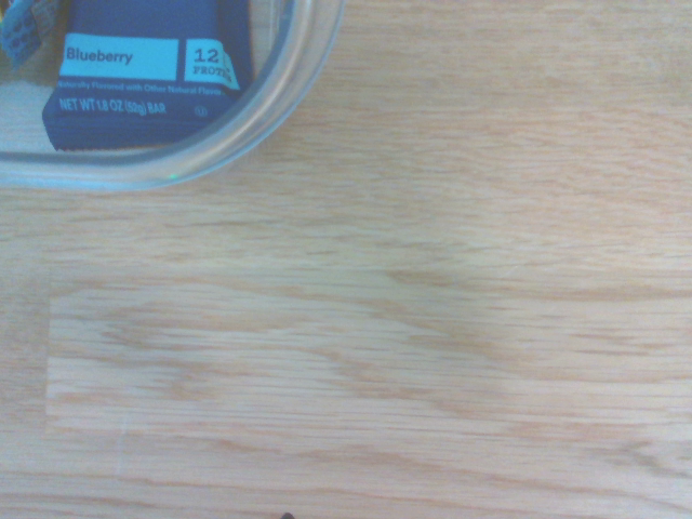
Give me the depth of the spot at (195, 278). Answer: 22.4 centimetres
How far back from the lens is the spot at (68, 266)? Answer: 22.5 centimetres
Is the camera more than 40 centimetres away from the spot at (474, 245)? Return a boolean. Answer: false
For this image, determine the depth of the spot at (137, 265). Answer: 22.4 centimetres
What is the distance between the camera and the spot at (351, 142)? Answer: 22.2 centimetres
